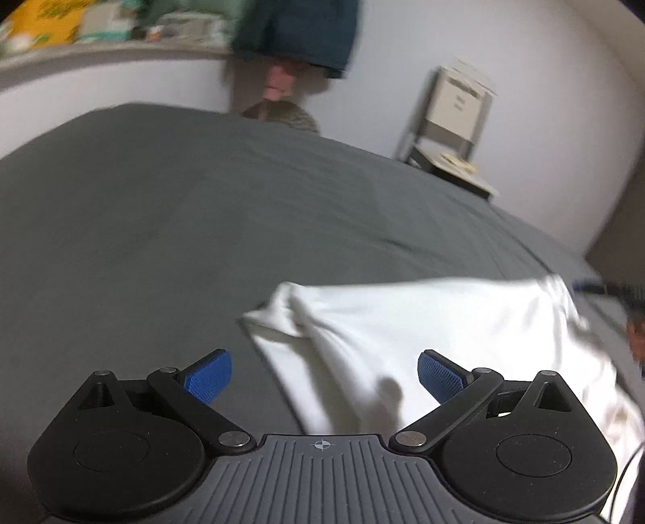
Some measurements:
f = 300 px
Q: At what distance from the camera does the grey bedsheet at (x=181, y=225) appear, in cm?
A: 21.5 centimetres
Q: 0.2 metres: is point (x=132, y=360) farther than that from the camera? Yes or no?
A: No
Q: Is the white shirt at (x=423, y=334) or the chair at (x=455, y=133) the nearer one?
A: The white shirt
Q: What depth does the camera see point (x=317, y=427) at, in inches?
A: 5.4 inches
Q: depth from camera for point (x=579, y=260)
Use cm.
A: 66.9 centimetres
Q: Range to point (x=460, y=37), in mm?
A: 1182 millimetres
